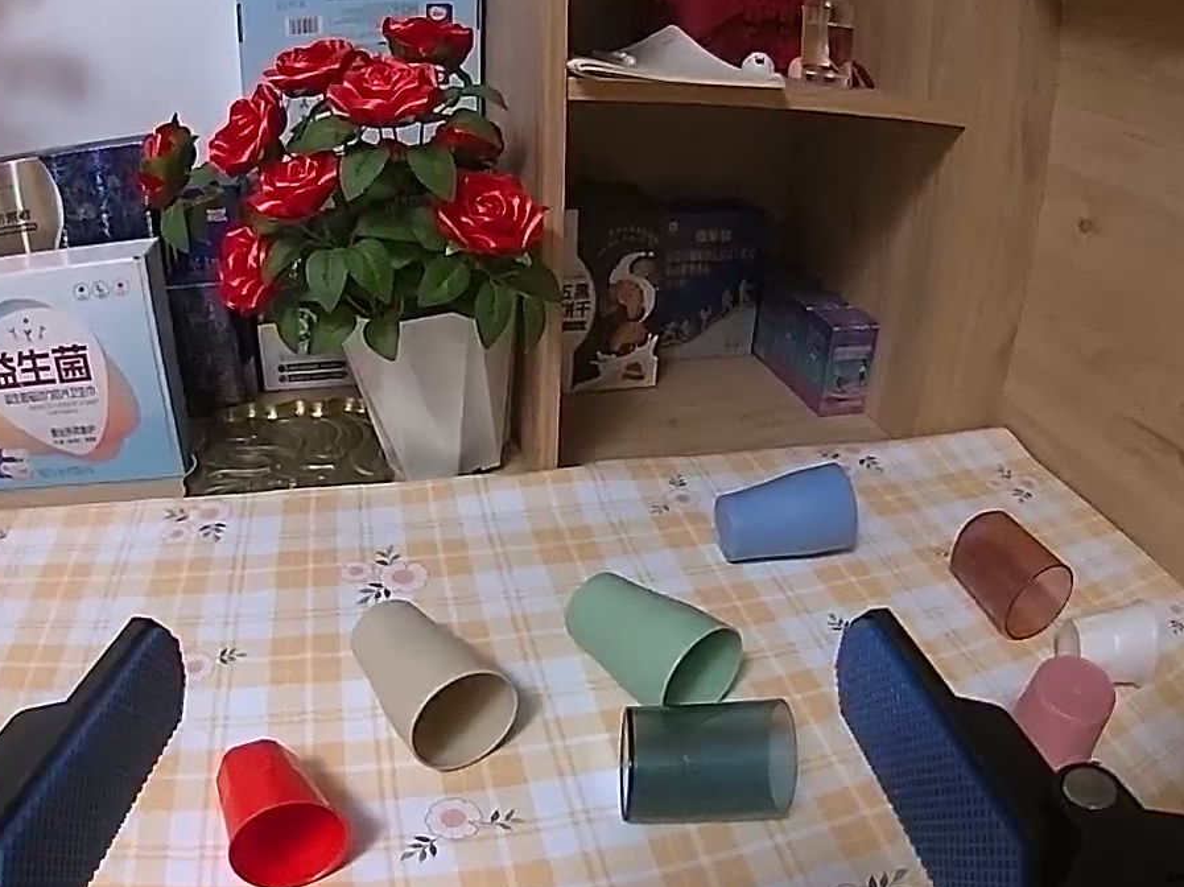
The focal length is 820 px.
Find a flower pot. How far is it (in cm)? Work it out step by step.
Position in the image: (441, 399)
Edges: (370, 411), (508, 381)
Apparent span = √((508 − 370)² + (411 − 381)²) = 141 px
Real span ≈ 12.9 cm
Depth = focal length × real span / apparent span = 820 × 12.9 / 141 = 75.0 cm
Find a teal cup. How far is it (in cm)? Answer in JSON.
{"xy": [646, 638], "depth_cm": 46.8}
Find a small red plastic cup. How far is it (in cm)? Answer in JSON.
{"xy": [287, 834], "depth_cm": 38.3}
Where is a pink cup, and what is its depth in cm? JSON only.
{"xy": [1064, 709], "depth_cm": 32.6}
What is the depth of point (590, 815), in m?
0.41
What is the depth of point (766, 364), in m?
1.03
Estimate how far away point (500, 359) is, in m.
0.73
